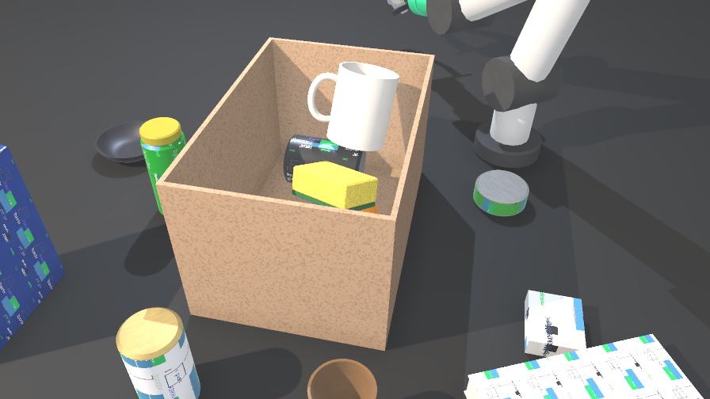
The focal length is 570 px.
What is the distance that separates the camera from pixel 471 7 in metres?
0.959

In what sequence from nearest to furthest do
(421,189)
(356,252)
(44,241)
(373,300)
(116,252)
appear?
1. (356,252)
2. (373,300)
3. (44,241)
4. (116,252)
5. (421,189)

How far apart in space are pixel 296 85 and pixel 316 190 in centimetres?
26.2

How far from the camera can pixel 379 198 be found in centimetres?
93.2

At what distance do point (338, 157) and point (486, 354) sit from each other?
329mm

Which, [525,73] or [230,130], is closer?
[230,130]

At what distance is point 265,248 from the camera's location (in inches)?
24.99

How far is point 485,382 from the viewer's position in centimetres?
63.9

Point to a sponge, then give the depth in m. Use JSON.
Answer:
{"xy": [334, 186], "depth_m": 0.716}

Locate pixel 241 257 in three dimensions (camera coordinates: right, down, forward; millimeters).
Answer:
(-131, 67, 654)

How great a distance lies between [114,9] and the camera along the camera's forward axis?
152.7 centimetres

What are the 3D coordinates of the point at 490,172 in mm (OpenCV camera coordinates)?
(224, -44, 936)

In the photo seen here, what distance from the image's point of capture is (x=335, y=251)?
2.015 feet

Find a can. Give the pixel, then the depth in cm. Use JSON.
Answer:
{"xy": [158, 355], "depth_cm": 56.2}

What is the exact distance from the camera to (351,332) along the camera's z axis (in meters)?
0.700

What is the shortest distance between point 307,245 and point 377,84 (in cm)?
26.7

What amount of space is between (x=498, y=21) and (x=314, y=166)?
94.8 cm

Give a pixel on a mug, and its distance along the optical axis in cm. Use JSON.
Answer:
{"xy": [358, 104], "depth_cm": 77.7}

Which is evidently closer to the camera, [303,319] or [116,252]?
[303,319]

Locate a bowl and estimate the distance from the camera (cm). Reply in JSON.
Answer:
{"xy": [121, 142], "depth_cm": 103.8}

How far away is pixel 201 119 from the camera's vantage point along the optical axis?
1112 mm
